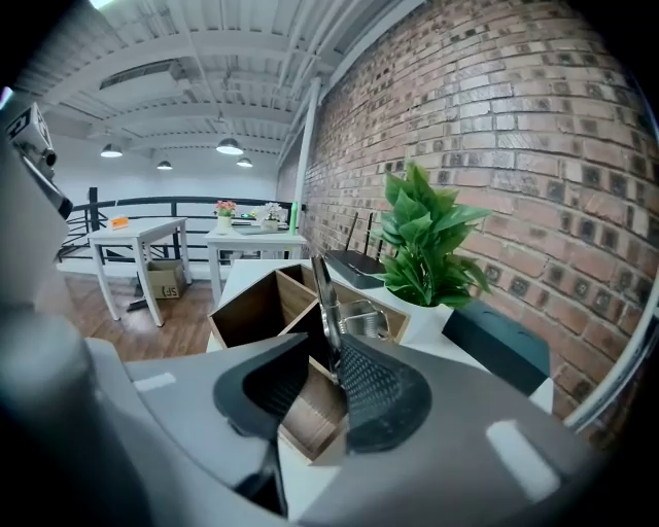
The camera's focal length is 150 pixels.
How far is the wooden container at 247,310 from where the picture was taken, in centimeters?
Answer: Around 20.8 cm.
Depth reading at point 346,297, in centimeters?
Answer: Around 21.0 cm.
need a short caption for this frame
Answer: Wrist-camera view of a gripper over a divided box on a white table, with a potted plant nearby.
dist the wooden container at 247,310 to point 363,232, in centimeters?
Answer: Around 71.5 cm.
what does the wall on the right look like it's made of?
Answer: It looks like brick.
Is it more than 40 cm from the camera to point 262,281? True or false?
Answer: False.
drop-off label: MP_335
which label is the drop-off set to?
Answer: The drop-off label is MP_335.
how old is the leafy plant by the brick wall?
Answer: Can't tell its age from the photo.
